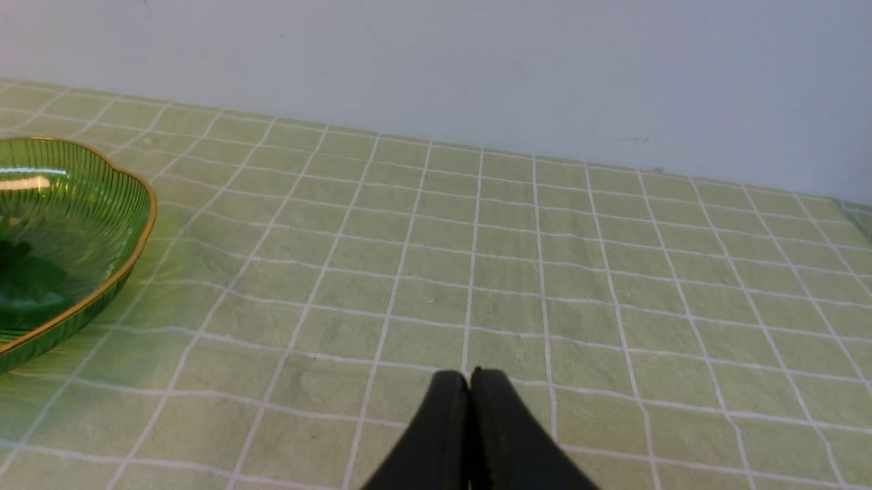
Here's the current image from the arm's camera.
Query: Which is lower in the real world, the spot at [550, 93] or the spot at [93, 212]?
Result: the spot at [93, 212]
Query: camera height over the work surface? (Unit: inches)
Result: 9.7 inches
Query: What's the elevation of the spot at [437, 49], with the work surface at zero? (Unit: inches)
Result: 3.5 inches
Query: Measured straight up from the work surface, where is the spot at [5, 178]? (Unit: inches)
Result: 1.0 inches
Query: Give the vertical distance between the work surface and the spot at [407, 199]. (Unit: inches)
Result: 0.0 inches
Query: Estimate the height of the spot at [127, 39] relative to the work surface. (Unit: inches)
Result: 2.3 inches
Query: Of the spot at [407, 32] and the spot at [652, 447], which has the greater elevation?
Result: the spot at [407, 32]
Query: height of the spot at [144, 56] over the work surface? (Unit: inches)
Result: 1.8 inches
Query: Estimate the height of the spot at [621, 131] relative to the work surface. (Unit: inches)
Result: 1.4 inches
